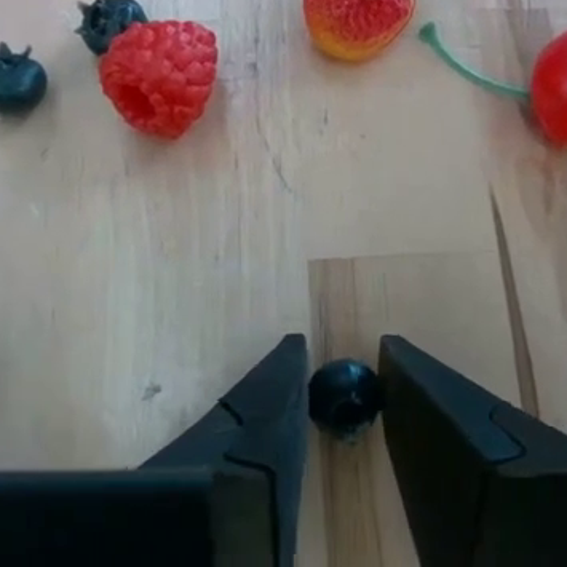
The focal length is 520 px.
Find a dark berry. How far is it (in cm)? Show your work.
Position in the image: (344, 396)
Edge pixels: (345, 360), (345, 436)
Size in pixels = 436 - 360 = 76 px
Actual size ≈ 1.5 cm
Depth = focal length * actual size / size in pixels = 520 * 1.5 / 76 = 10.3 cm
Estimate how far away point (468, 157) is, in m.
0.122
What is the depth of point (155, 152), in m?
0.118
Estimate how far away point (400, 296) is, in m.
0.115
